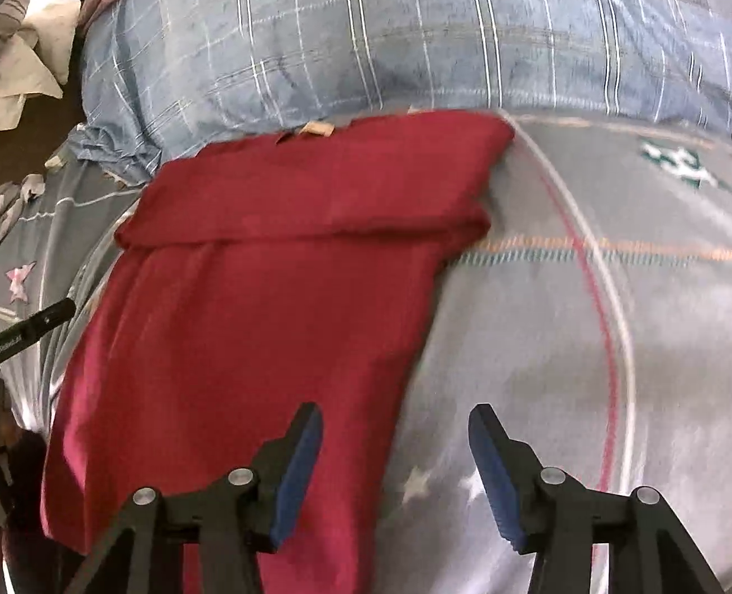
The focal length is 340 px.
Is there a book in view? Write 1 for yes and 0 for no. 0
Between the point at (672,210) and the point at (391,585), which is further from where the shot was taken? Reply in plain English. The point at (672,210), it's more distant.
Can you see a grey woven bedsheet? Write 1 for yes and 0 for no. 1
